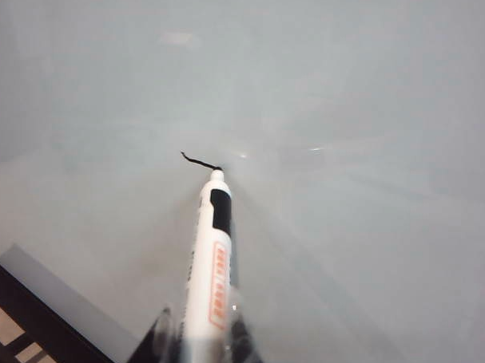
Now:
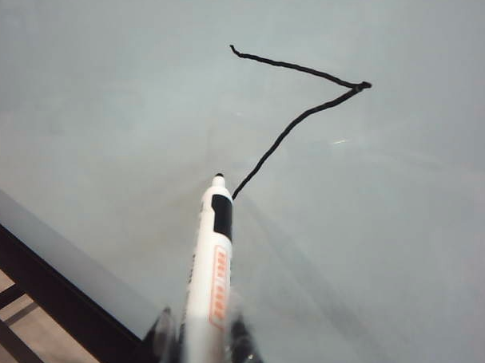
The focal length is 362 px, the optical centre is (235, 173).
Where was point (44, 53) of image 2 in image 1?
[41, 141]
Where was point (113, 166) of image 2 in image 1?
[102, 233]
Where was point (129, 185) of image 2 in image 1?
[116, 249]
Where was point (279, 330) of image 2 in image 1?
out of view
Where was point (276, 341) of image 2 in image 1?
out of view
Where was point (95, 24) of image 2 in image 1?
[79, 123]
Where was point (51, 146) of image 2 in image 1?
[52, 214]
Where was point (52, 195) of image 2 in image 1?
[56, 255]
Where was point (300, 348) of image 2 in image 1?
out of view
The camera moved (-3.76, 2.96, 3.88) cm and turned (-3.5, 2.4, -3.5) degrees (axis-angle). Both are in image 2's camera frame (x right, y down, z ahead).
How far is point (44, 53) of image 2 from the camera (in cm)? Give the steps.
Match in image 1: (41, 141)
Lens distortion: small
With the camera's turn undone = (41, 141) rotated by (3.5, -2.4, 3.5) degrees = (22, 105)
Parallax in y = 105 - 53 = 52 px
Pixels from centre = 105 - 173 = -68 px
Depth = (focal length × move down - pixels from centre × move ahead) / parallax = (362 × 2.96 - (-68) × 3.88) / 52 = (1071.52 - (-263.84)) / 52 = 1335.36 / 52 = 25.7 cm
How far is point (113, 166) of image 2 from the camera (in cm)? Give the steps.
Match in image 1: (102, 233)
Lens distortion: small
With the camera's turn undone = (102, 233) rotated by (3.5, -2.4, 3.5) degrees = (83, 203)
Parallax in y = 203 - 166 = 37 px
Pixels from centre = 203 - 173 = 30 px
Depth = (focal length × move down - pixels from centre × move ahead) / parallax = (362 × 2.96 - 30 × 3.88) / 37 = (1071.52 - 116.4) / 37 = 955.12 / 37 = 25.8 cm
